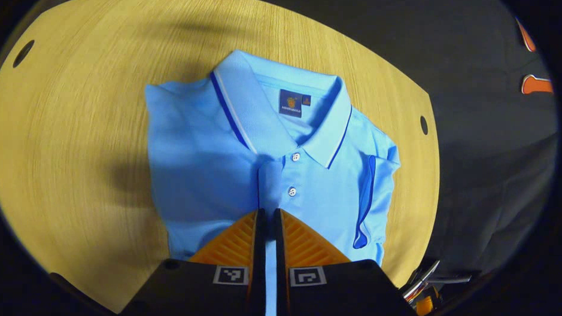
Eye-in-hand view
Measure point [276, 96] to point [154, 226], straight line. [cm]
19.1 cm.
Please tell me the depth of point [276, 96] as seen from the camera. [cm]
19.9 cm.
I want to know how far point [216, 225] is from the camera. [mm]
145 mm.
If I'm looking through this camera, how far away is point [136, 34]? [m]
0.121 m.
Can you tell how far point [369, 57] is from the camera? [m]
0.309 m.
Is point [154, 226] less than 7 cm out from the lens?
No.
